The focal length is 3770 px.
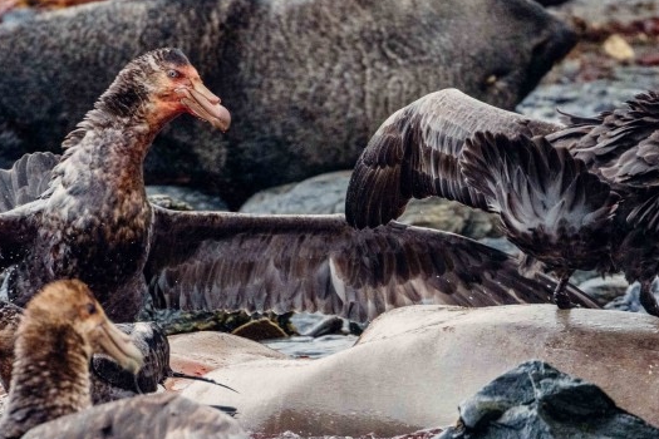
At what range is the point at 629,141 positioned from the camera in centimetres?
1331

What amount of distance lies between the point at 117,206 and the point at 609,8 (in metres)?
17.9

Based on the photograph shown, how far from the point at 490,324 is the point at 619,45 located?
16.8 metres

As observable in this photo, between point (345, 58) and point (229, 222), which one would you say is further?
point (345, 58)

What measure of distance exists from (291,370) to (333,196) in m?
8.90

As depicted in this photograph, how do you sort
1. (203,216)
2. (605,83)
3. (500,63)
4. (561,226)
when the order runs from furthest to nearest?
(605,83) → (500,63) → (203,216) → (561,226)

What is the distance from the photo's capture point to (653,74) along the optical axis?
95.6ft

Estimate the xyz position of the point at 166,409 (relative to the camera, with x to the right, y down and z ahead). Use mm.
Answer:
(-426, 496, 9842)

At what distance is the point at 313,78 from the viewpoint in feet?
80.5

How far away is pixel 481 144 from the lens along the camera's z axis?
43.6 ft

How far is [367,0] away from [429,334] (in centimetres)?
1102

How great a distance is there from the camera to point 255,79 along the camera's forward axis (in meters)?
24.5

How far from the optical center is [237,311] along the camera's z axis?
1857 centimetres

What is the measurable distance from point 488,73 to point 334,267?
6322 mm

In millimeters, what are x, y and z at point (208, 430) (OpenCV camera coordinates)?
(-309, 542, 9672)

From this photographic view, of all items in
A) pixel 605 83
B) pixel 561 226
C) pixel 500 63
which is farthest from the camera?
pixel 605 83

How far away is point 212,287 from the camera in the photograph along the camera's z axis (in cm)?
1765

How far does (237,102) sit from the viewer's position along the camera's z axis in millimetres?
24375

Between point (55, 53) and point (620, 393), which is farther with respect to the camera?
point (55, 53)

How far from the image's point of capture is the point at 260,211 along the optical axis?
23.3 m

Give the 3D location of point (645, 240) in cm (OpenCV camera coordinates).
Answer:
(110, 7, 1317)

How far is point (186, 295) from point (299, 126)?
6945 millimetres
